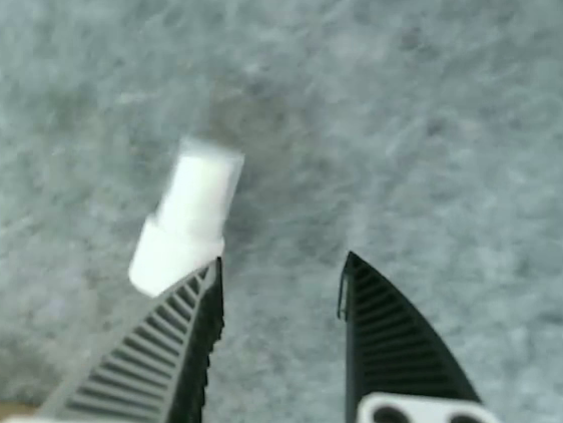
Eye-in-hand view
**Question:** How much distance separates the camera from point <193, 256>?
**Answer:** 126 mm.

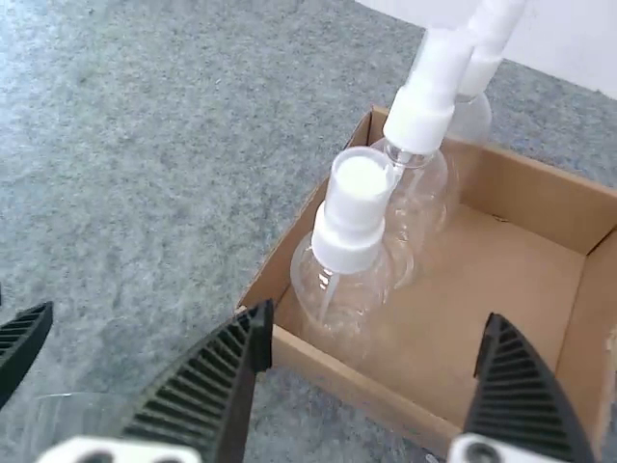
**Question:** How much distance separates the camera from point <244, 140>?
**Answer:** 317 mm.

